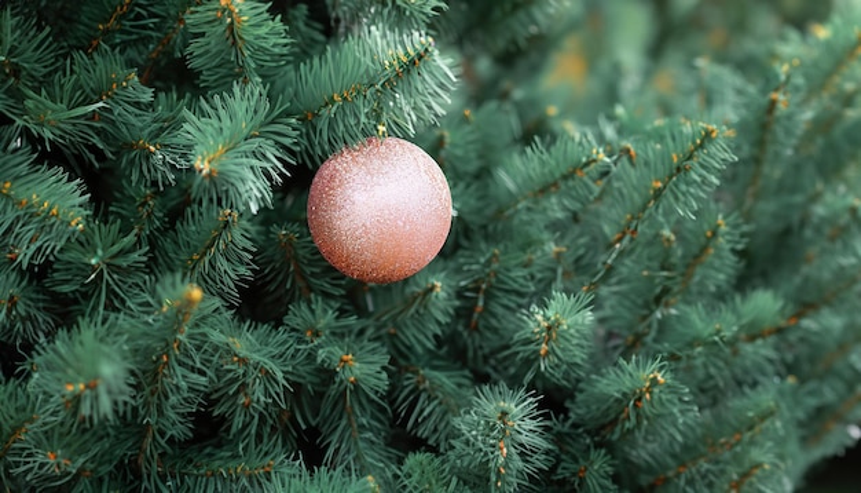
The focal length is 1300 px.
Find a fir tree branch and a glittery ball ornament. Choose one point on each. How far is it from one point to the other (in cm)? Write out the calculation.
Fir tree branch: at (669, 186), depth ≈ 58.6 cm
Glittery ball ornament: at (380, 210), depth ≈ 53.1 cm
Gap across the image ≈ 12.9 cm
Depth gap = 58.6 - 53.1 = 5.5 cm
Total distance = √(gap across the image² + depth gap²) = √(12.9² + 5.5²) = 14.0 cm
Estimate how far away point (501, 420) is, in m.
0.539
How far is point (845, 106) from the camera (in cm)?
74.7
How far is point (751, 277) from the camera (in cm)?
75.0
